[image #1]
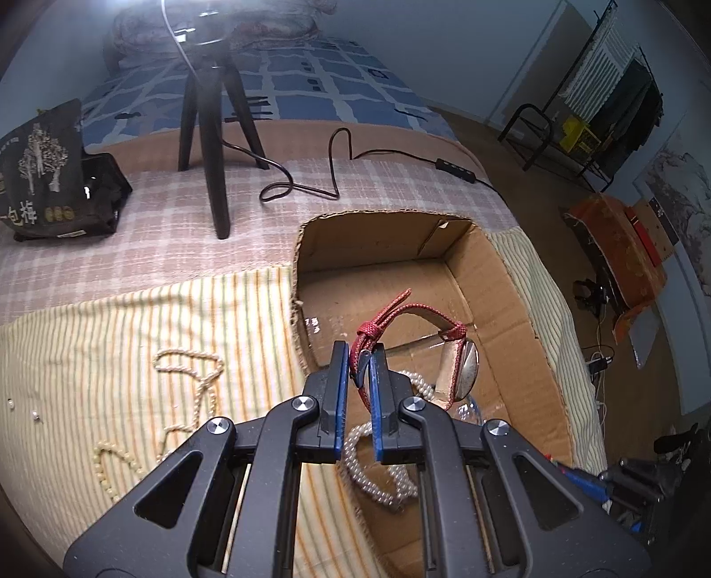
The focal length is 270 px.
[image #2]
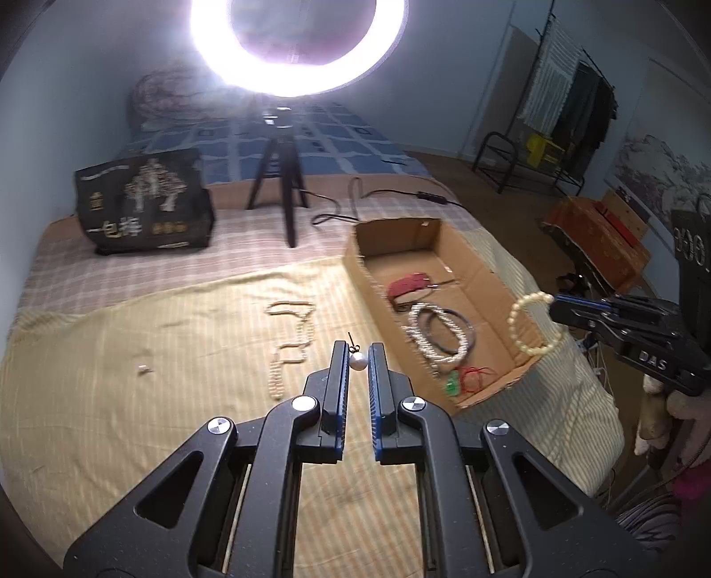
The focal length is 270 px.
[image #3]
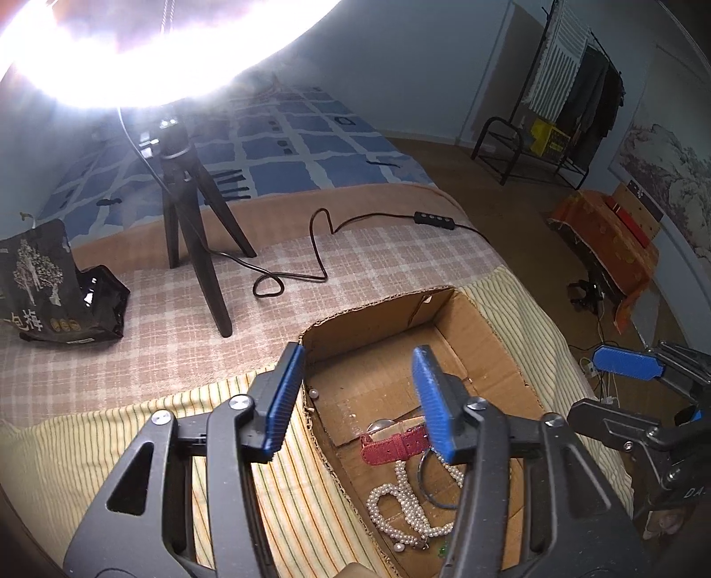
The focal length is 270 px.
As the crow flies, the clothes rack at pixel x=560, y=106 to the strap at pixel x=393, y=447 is 2232 mm.
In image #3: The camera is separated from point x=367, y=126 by 763 mm.
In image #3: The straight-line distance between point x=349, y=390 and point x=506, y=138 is 1938 mm.
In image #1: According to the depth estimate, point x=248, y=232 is 240 mm from the camera.
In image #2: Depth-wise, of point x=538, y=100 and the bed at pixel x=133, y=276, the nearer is the bed at pixel x=133, y=276.
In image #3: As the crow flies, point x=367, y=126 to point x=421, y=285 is 649 mm.
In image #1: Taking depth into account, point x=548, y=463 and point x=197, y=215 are 302 mm apart.
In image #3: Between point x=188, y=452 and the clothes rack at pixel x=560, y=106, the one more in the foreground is point x=188, y=452.
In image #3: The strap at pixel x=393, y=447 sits 158 mm from the camera.
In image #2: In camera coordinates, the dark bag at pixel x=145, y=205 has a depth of 286 mm.
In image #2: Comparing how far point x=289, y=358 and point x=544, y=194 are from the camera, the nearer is point x=289, y=358.
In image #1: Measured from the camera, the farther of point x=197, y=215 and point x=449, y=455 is point x=197, y=215.
